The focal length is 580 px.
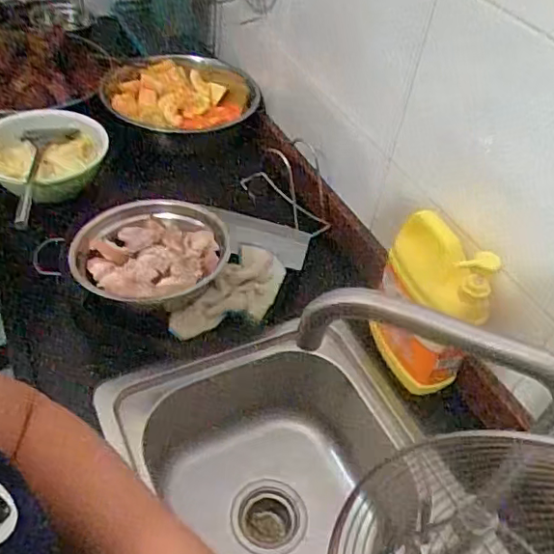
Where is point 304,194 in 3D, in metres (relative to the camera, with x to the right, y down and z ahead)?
(0.049, -0.146, 1.035)

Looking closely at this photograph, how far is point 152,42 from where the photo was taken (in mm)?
1412

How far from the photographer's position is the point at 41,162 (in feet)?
3.129

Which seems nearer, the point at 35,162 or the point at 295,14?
the point at 35,162

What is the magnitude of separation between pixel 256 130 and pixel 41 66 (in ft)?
1.587

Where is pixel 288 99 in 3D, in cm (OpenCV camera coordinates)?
(2.3, -36.8, 121.4)

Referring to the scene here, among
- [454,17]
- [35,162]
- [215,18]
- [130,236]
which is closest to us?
[454,17]

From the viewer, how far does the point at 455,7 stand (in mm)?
731

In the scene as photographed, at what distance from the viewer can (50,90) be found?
1131 mm

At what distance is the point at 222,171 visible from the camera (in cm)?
108.1

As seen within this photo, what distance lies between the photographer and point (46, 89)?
113.0 cm

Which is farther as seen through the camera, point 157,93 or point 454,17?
point 157,93

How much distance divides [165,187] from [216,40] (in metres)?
0.350

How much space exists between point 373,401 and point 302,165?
17.17 inches

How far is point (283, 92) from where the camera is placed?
120.6 cm

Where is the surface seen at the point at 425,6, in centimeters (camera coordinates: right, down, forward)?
(20.5, -37.4, 80.6)

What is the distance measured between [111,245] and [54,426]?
0.461 meters

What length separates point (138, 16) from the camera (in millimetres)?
1400

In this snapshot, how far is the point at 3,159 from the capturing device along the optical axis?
3.188 ft

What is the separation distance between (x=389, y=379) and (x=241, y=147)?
1.610 feet

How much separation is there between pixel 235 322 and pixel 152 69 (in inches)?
26.16

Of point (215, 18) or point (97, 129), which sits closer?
point (97, 129)

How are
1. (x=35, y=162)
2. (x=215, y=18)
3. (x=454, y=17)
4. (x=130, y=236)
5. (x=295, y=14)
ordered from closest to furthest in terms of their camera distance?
(x=454, y=17), (x=130, y=236), (x=35, y=162), (x=295, y=14), (x=215, y=18)
